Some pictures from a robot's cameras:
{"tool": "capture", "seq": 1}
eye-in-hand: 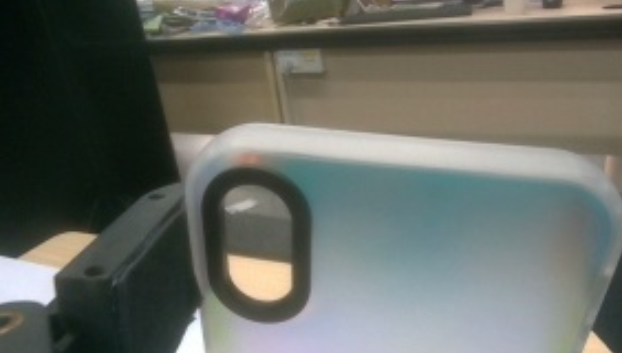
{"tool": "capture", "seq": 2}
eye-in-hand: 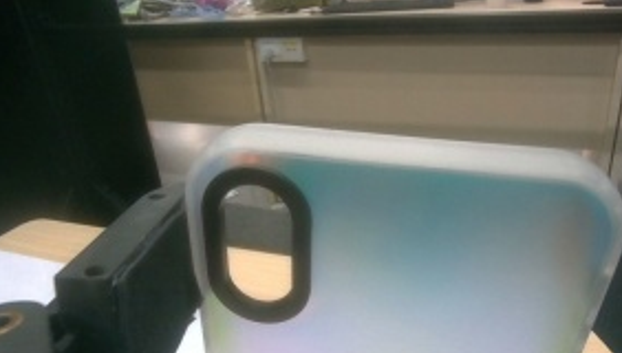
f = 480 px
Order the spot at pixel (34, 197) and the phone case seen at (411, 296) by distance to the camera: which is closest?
phone case seen at (411, 296)
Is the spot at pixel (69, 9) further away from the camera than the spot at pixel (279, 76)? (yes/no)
no
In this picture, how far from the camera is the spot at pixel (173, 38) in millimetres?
1764
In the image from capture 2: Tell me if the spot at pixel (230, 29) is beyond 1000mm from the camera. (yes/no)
yes
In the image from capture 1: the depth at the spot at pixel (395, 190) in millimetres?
73
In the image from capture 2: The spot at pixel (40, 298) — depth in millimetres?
483
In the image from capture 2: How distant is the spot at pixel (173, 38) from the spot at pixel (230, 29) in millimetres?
270
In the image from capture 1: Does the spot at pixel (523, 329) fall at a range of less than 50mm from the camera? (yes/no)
no
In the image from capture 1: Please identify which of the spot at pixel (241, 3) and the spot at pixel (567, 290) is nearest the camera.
spot at pixel (567, 290)
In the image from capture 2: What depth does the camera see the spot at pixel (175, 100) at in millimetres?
1957
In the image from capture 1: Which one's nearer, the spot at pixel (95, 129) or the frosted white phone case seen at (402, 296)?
frosted white phone case seen at (402, 296)
